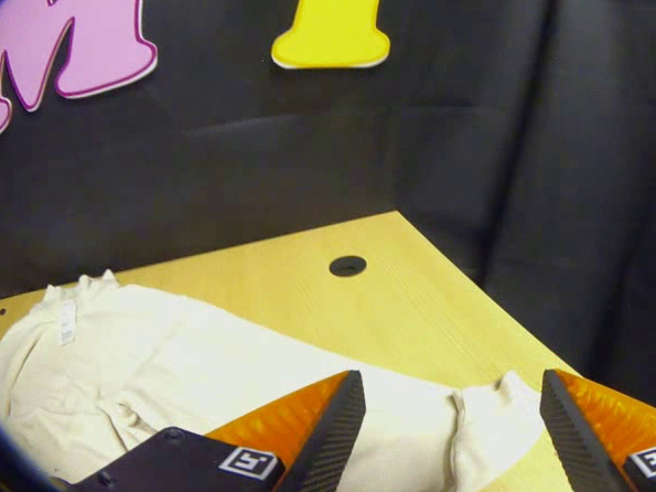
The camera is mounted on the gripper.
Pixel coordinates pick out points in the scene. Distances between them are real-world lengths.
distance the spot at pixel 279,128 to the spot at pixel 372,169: 17.6 centimetres
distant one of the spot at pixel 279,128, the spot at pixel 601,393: the spot at pixel 279,128
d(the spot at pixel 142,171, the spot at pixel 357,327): 38.5 centimetres
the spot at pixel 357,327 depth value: 39.4 centimetres
